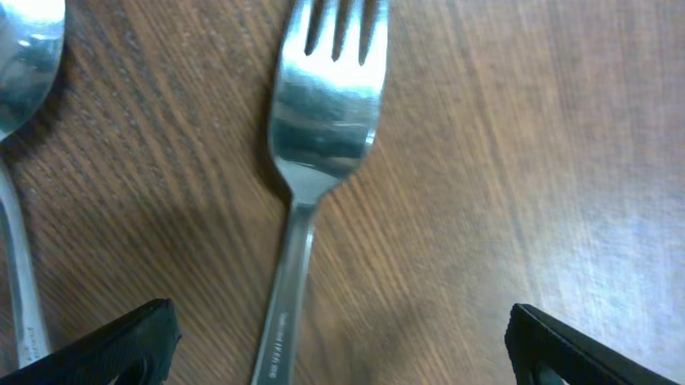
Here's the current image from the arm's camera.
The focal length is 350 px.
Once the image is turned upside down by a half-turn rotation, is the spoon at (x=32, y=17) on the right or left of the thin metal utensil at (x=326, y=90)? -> right
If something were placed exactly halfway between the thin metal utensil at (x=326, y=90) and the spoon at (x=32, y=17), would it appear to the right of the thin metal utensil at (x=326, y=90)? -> no
